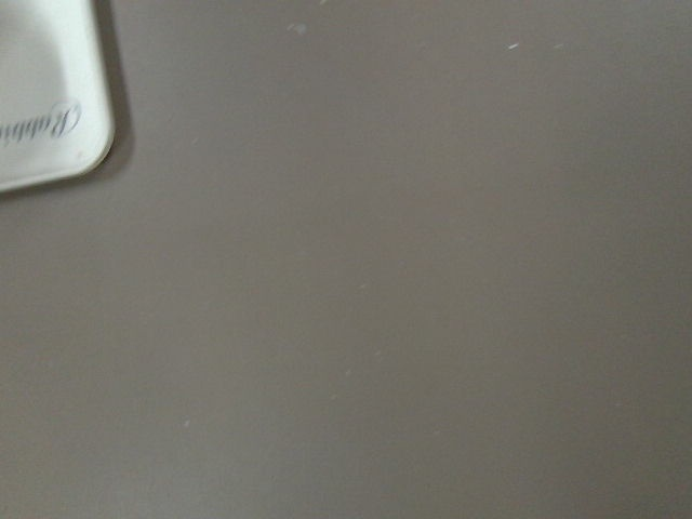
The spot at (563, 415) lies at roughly 12.6 inches from the camera.
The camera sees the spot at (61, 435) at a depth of 14.5 inches.
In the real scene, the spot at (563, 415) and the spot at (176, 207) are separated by 11.7 inches, point to point.
